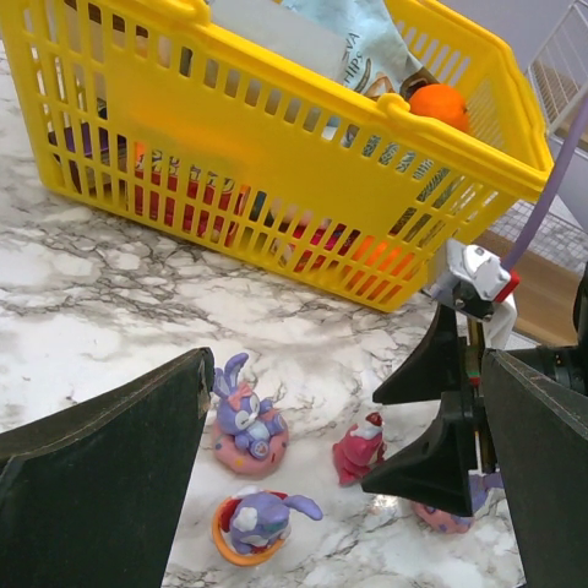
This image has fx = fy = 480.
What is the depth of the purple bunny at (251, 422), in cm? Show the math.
Actual size ≈ 7.4 cm
Edge pixels: (222, 370), (268, 453)
Size in the image = √((268 − 222)² + (453 − 370)²) = 95 px
Depth = focal length × actual size / size in the image = 480 × 7.4 / 95 = 37.4 cm
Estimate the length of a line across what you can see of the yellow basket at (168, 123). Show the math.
Actual size ≈ 45.0 cm
Edge pixels: (34, 155), (549, 155)
Size in the image = 549 − 34 = 515 px
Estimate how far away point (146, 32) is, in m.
0.327
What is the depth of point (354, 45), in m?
0.483
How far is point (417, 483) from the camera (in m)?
0.326
